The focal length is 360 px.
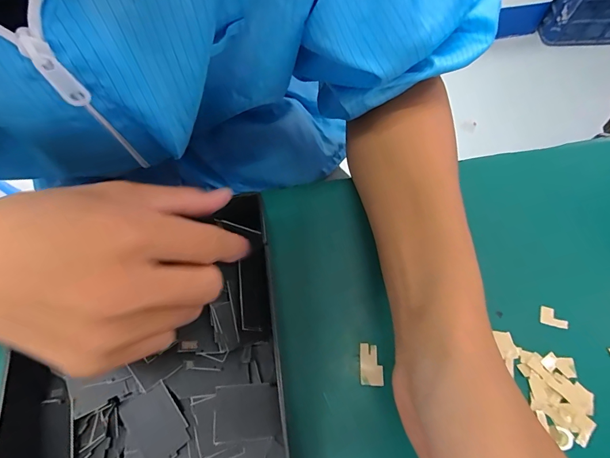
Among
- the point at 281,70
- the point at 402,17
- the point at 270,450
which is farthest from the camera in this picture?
the point at 281,70

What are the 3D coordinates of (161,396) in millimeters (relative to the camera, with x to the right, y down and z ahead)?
(-87, 102, 223)

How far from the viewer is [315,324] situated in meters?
0.265

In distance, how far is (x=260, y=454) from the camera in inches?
8.39

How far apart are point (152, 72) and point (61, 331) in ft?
0.436

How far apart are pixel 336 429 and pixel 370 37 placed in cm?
24.4

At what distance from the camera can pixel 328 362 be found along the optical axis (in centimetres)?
25.5

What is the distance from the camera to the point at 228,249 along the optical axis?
210 millimetres

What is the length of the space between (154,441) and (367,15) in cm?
27.3

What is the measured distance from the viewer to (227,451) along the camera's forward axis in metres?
0.212

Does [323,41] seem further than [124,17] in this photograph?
Yes

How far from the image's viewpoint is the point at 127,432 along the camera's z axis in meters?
0.222

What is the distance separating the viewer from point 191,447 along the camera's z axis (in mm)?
211

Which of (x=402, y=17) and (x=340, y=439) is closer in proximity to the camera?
(x=402, y=17)

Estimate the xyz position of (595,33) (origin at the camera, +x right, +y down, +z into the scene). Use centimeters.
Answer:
(108.8, -72.9, 131.1)

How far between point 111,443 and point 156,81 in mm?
214

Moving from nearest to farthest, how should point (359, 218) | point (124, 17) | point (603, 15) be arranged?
point (124, 17)
point (359, 218)
point (603, 15)

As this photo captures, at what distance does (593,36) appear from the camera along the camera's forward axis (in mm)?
1324

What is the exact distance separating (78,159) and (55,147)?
0.054 feet

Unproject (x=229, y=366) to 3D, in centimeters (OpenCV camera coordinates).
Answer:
(-4.8, 8.8, 23.2)

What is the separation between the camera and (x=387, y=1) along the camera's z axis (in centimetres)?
18.8

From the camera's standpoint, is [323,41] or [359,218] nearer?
[323,41]

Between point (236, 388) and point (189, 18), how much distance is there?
20.9 centimetres
